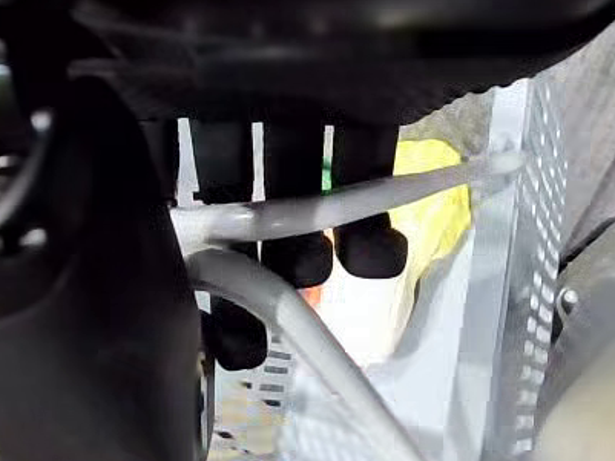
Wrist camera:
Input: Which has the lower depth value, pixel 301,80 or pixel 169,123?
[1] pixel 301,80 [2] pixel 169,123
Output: 1
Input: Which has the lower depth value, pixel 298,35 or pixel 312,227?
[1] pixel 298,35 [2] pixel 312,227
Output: 1
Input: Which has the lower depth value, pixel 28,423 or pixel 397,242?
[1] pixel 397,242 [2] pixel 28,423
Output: 2
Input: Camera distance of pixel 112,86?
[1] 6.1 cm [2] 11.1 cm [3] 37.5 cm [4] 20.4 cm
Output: 1
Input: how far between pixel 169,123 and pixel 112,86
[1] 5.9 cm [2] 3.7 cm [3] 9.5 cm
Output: 2
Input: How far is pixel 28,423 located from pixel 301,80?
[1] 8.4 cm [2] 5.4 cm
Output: 2
